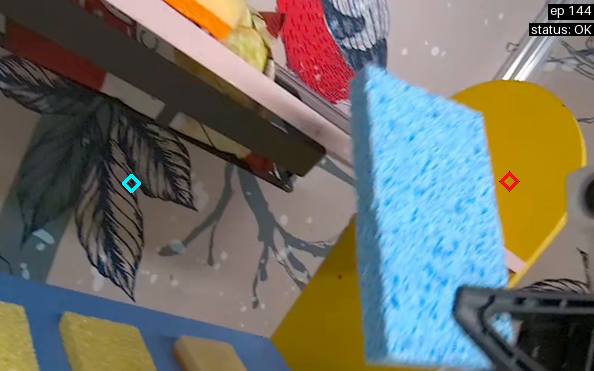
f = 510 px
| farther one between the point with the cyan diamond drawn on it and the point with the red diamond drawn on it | The point with the cyan diamond drawn on it. |
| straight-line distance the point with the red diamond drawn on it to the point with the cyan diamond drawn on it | 0.45 meters. |
